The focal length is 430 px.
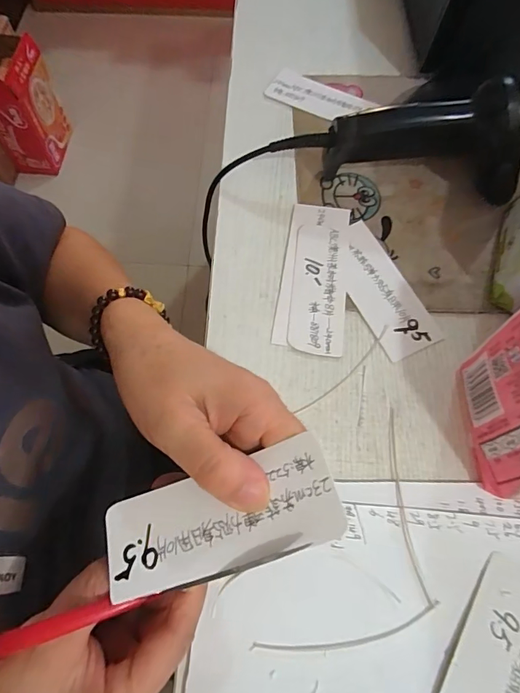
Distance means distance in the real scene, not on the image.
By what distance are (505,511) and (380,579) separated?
0.288 feet

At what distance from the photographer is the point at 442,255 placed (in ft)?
1.113

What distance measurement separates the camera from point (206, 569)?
0.191 metres

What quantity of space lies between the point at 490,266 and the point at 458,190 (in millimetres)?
74

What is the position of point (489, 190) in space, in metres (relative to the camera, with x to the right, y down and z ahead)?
(0.184, -0.129, 0.352)

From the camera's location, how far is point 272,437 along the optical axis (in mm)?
195

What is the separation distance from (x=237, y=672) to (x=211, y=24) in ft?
6.383

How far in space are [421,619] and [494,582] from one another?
4.7 centimetres

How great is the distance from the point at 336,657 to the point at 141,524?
0.132 meters

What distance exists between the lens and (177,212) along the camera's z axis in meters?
1.783

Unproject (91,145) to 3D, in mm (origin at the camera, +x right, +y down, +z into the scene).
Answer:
(-698, -838, 1694)

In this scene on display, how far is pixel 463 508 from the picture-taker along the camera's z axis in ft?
0.900

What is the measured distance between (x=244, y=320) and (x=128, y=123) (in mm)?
1686

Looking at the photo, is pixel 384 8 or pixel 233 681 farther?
pixel 384 8

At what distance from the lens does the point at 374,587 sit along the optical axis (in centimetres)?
25.6

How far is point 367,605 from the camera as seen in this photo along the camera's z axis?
9.97 inches

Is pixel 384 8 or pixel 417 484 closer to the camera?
pixel 417 484

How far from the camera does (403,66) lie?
0.405 m

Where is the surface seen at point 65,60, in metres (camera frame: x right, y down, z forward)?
(-0.760, -1.120, 1.568)

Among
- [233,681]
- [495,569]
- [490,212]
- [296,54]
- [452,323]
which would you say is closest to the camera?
[233,681]

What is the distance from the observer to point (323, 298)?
318 mm

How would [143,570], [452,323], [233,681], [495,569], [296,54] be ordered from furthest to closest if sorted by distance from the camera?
[296,54] > [452,323] > [495,569] > [233,681] > [143,570]

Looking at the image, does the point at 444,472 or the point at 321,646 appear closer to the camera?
the point at 321,646
